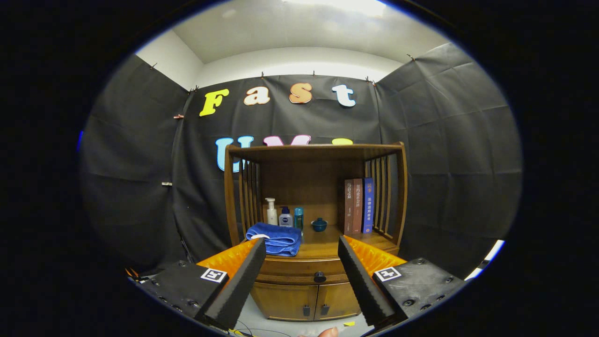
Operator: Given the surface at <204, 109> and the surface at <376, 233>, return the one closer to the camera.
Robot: The surface at <376, 233> is closest.
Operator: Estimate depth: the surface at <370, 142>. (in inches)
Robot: 44.7in.
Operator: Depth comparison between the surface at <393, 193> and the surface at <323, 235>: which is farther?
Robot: The surface at <393, 193> is the farther one.
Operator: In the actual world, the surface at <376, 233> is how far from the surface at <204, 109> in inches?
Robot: Somewhere around 66.0in.
